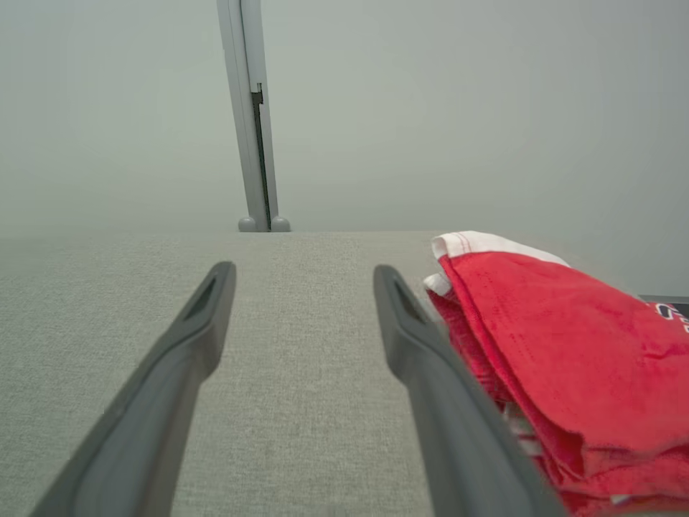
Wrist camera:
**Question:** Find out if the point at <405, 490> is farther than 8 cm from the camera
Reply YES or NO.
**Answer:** YES

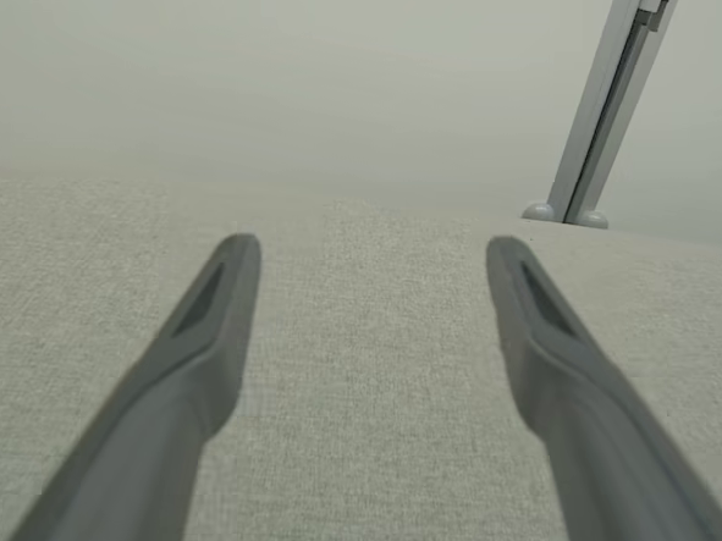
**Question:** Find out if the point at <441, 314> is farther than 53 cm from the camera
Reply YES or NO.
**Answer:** NO

